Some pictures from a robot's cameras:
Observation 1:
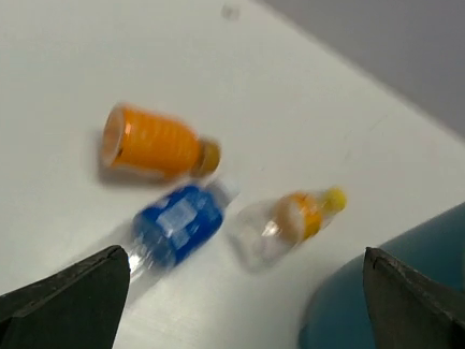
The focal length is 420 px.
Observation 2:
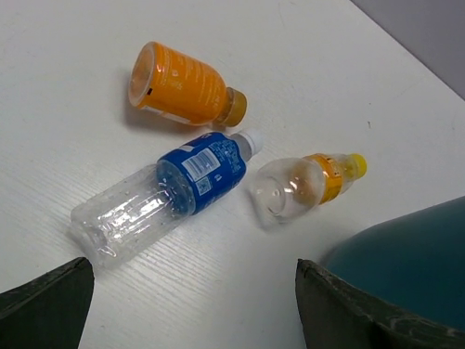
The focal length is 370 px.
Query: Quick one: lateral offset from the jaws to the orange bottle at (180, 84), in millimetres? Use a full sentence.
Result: I need to move sideways to line up with the orange bottle at (180, 84), and the move is 20 mm to the left.
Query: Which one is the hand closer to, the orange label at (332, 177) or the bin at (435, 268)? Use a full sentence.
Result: The jaws are nearer to one of the orange label at (332, 177) and the bin at (435, 268), namely the bin.
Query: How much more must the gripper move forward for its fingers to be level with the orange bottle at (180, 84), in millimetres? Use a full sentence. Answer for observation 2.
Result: Along where the gripper points, the separation between its tips and the orange bottle at (180, 84) is 232 mm.
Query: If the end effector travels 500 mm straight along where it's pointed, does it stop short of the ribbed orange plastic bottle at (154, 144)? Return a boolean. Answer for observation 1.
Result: False
